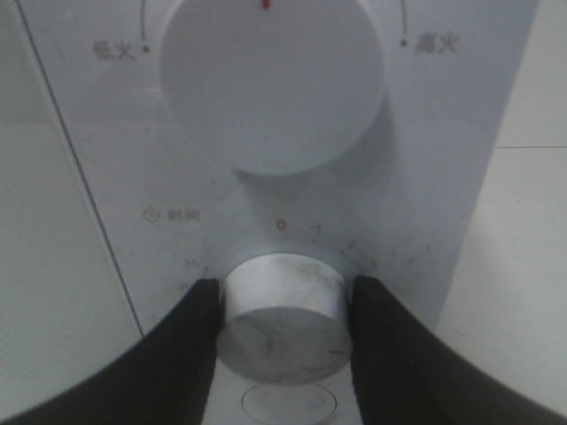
How far from the camera would you say pixel (x=33, y=371) is? Measure in cm. Round it. Just the number.
16
Which is the more faraway one, pixel (x=126, y=81) or pixel (x=514, y=282)?
pixel (x=514, y=282)
Is pixel (x=25, y=199) nearer to the camera than pixel (x=387, y=60), or the other way round?
pixel (x=387, y=60)
Tell me which of pixel (x=400, y=306) and pixel (x=83, y=387) sits nearer to the lens.
pixel (x=83, y=387)
